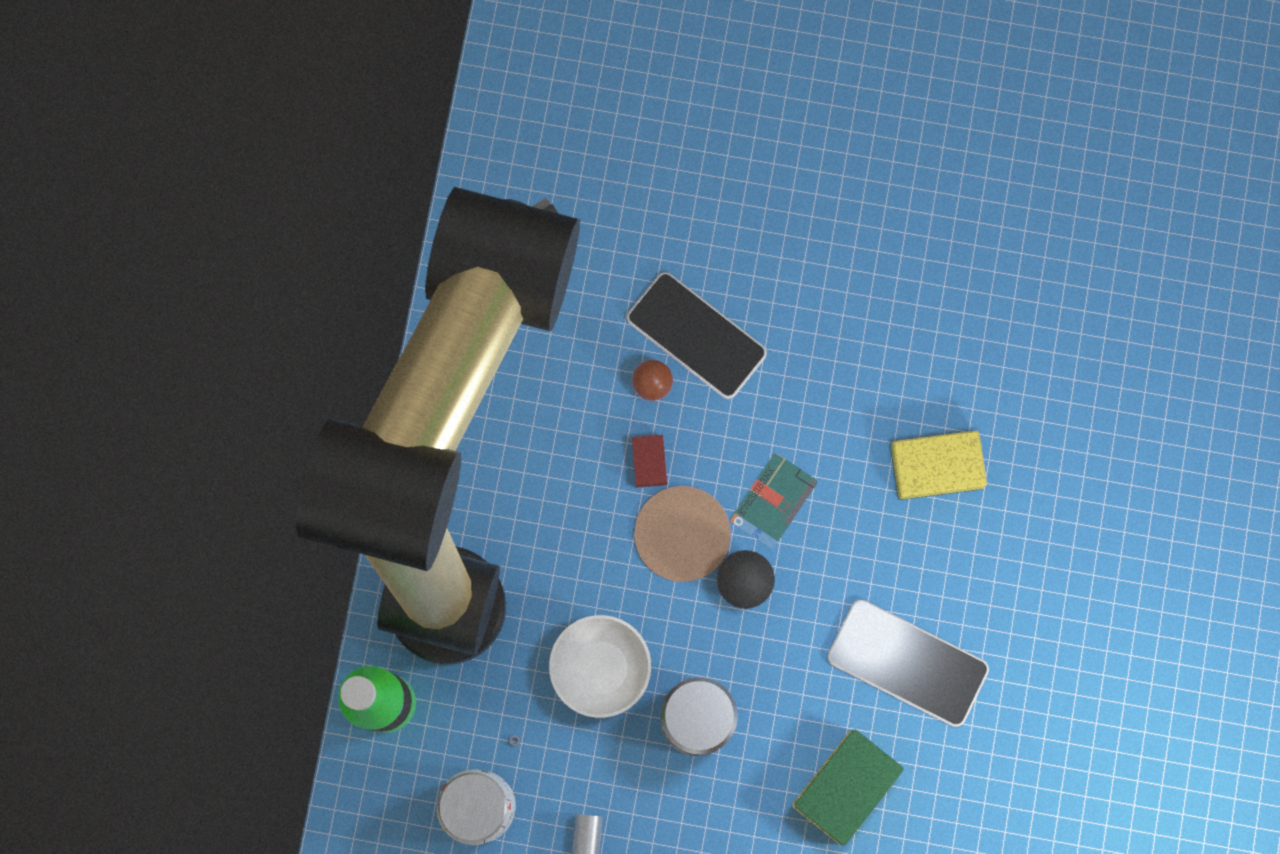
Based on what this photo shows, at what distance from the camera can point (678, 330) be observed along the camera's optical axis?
2309mm

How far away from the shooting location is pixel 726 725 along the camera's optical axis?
2.142 meters

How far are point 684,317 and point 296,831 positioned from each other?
3.179 ft

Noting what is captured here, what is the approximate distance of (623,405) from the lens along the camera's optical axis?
7.562 ft

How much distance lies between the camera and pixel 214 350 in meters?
2.960

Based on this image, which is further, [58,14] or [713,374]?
[58,14]

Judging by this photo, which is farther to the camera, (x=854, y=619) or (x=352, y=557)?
(x=352, y=557)

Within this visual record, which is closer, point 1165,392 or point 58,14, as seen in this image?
point 1165,392

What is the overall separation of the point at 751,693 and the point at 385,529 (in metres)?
0.759

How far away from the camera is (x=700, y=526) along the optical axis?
7.481ft

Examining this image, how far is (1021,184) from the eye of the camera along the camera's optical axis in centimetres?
234.2

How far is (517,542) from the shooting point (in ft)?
7.487

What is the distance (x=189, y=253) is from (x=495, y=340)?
1.426 m

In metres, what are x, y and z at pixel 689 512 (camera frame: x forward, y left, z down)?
(2.282, -0.051, 0.088)

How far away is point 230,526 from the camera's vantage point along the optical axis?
115.02 inches

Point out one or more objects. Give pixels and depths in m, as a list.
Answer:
- ball (745,579): 2.216 m
- phone (696,335): 2.309 m

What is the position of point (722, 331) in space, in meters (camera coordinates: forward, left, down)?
(2.309, -0.086, -0.099)

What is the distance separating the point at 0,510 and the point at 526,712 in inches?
39.65
